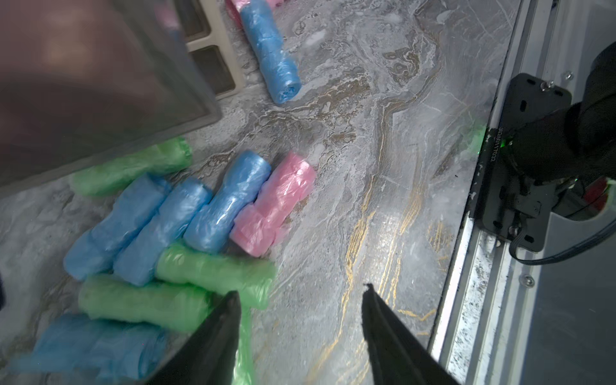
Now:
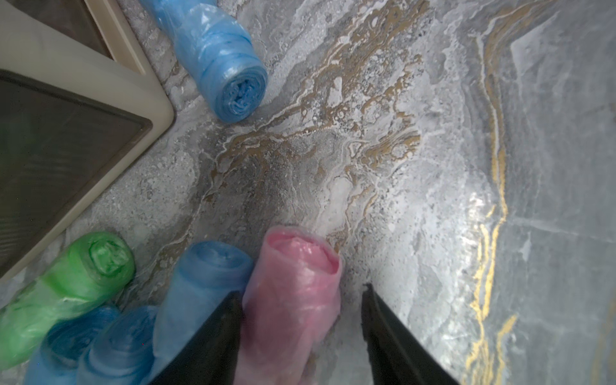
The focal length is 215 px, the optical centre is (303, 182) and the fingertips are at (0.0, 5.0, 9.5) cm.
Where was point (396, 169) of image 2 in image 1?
[344, 146]
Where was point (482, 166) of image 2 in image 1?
[375, 153]
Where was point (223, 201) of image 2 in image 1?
[258, 139]
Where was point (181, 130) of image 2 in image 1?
[242, 97]
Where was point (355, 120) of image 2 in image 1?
[332, 121]
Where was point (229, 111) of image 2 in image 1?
[278, 97]
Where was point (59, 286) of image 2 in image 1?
[165, 150]
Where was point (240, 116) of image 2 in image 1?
[280, 101]
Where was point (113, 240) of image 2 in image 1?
[186, 141]
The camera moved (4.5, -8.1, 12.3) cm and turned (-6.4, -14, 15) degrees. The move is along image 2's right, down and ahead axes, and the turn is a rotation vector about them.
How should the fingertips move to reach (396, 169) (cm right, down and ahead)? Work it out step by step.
Same point in image 1: (344, 146)
Lens distortion: small
Corrected for the turn = (344, 146) rotated by (6.4, 14, -15) degrees = (388, 99)
Disparity in y = 99 - 169 = -70 px
Pixels from centre = 99 - 182 = -83 px
Depth = (focal length × move down - pixels from centre × move ahead) / disparity = (215 × (-8.1) - (-83) × 12.3) / (-70) = (-1741.5 - (-1020.9)) / (-70) = -720.6 / (-70) = 10.3 cm
Right of the camera = (x - centre x) × depth / focal length = (396 - 303) × 10.3 / 215 = 4.5 cm
Down from the camera = (y - centre y) × depth / focal length = (169 - 182) × 10.3 / 215 = -0.6 cm
From the fingertips = (right, down, depth) - fingertips = (4.5, -0.6, 10.3) - (0.0, 5.0, 9.5) = (4.5, -5.6, 0.8) cm
If I closed now, would that point be between the fingertips? no
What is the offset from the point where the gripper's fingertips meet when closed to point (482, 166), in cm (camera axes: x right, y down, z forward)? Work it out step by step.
Same point in image 1: (375, 153)
Lens distortion: small
Corrected for the turn = (375, 153) rotated by (6.4, 14, -15) degrees = (427, 95)
Disparity in y = 95 - 166 = -71 px
Pixels from centre = 95 - 182 = -87 px
Depth = (focal length × move down - pixels from centre × move ahead) / disparity = (215 × (-8.1) - (-87) × 12.3) / (-71) = (-1741.5 - (-1070.1)) / (-71) = -671.4 / (-71) = 9.5 cm
Right of the camera = (x - centre x) × depth / focal length = (482 - 303) × 9.5 / 215 = 7.9 cm
Down from the camera = (y - centre y) × depth / focal length = (166 - 182) × 9.5 / 215 = -0.7 cm
From the fingertips = (right, down, depth) - fingertips = (7.9, -0.7, 9.5) - (0.0, 5.0, 9.5) = (7.9, -5.7, 0.0) cm
If I closed now, would that point be between the fingertips? no
